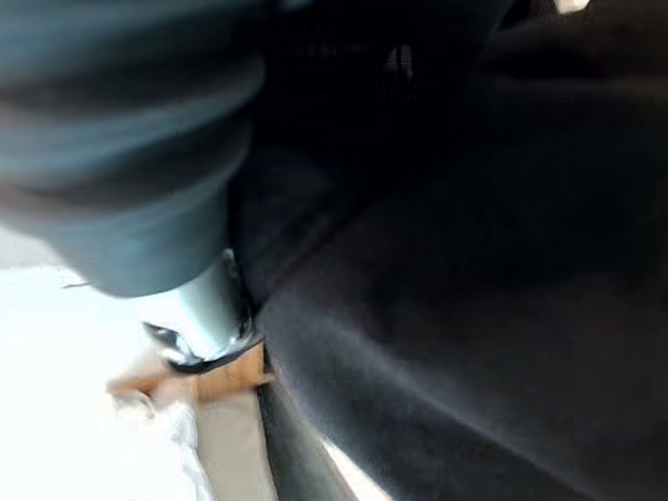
The camera is separated from the spot at pixel <228, 8> by 89 mm.
The spot at pixel <68, 144> sits 90 mm from the camera.
Seen from the camera, the spot at pixel <30, 102> lies at a depth of 83 mm.
